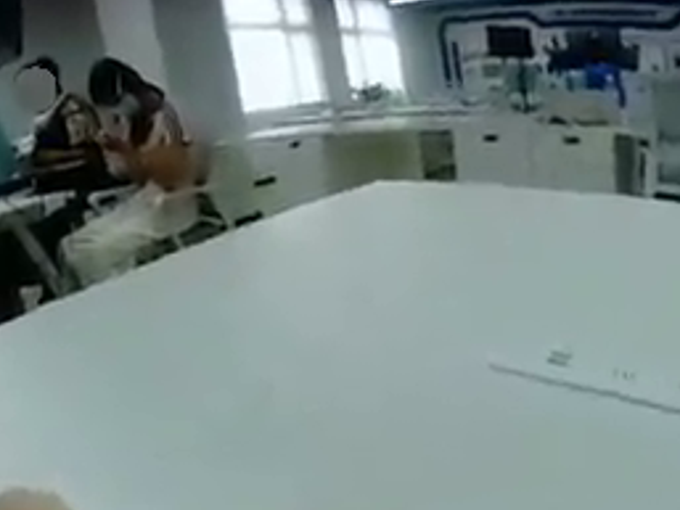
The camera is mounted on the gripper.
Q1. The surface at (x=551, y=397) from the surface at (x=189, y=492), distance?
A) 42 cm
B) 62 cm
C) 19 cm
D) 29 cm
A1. C

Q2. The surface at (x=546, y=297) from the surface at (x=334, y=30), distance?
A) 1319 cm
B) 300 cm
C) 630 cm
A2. C

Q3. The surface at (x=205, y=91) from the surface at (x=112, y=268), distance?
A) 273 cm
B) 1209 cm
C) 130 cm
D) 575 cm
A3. A

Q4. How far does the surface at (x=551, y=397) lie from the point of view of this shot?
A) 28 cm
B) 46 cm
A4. A

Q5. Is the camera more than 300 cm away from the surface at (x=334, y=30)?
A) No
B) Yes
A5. B

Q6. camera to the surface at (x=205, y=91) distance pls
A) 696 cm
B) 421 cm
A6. B

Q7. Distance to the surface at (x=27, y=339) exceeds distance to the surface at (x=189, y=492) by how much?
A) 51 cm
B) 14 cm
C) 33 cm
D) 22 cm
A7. D

